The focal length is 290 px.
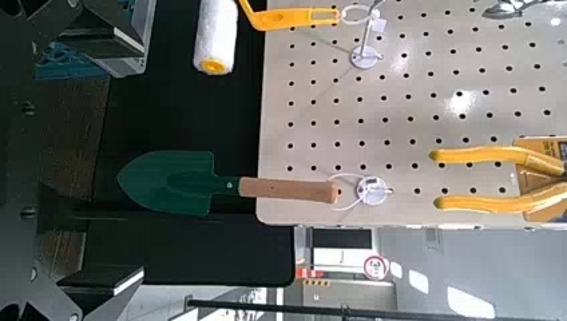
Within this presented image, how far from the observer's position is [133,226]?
404mm

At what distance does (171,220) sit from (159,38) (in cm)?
30.2

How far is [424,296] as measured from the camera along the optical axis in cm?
153.5

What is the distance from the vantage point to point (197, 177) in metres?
0.28

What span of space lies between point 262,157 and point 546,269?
185.5 cm

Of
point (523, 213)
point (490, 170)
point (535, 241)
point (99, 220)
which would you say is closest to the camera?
point (523, 213)

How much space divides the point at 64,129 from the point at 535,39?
60.7 centimetres

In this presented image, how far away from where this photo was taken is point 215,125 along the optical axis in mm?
412

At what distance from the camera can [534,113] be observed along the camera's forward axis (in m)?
0.32

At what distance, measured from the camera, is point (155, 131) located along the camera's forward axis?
16.77 inches

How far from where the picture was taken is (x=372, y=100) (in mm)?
359

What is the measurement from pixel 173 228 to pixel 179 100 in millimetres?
186

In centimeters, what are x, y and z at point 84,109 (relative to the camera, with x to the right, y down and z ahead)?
(-29.1, -7.8, 41.8)

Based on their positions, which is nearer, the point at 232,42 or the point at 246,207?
the point at 232,42

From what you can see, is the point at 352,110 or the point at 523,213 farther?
the point at 352,110

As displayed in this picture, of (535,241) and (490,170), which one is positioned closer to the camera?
(490,170)

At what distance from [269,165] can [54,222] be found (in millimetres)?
290

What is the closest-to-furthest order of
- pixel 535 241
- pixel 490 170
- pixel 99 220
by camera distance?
1. pixel 490 170
2. pixel 99 220
3. pixel 535 241

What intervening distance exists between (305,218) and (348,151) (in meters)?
0.09

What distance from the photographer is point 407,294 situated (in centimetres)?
154.8

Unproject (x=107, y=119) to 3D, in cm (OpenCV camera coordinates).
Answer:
(-27.5, -6.7, 44.6)

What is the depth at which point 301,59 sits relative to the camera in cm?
39.2

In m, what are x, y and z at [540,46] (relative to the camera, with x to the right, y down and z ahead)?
(0.304, -0.138, 0.341)
